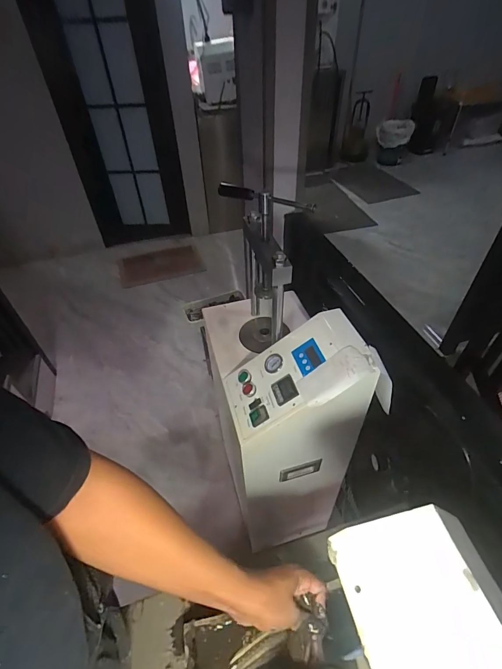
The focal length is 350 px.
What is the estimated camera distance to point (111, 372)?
173.9cm

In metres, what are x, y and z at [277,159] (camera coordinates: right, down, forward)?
(0.097, -0.654, 1.302)

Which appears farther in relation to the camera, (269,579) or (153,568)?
(269,579)

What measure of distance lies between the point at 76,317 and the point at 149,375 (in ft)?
2.12

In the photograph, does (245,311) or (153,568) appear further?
(245,311)

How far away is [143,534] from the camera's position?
384mm

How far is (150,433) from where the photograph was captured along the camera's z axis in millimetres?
1545

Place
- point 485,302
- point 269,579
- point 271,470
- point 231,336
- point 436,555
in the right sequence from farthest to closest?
point 485,302 > point 231,336 > point 271,470 > point 269,579 > point 436,555

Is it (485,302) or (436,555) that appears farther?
(485,302)

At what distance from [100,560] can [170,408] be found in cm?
126.8

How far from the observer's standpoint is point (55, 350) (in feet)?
5.95

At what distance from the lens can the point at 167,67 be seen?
81.61 inches

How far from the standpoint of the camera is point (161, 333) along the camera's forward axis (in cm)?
199.0

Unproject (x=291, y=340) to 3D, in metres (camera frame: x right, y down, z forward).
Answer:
(0.089, 0.014, 0.762)

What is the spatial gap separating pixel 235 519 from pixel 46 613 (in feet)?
3.72

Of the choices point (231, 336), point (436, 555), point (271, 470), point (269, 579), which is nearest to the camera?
point (436, 555)

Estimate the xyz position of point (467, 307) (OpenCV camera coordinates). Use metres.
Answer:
(1.050, -0.131, 1.694)

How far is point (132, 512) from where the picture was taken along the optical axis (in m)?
0.38

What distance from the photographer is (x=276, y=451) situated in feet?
2.47

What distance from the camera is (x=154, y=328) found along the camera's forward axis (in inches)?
78.90

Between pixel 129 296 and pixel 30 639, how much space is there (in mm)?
2032

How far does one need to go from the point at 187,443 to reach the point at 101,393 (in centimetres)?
49.3

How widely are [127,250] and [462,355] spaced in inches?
81.08
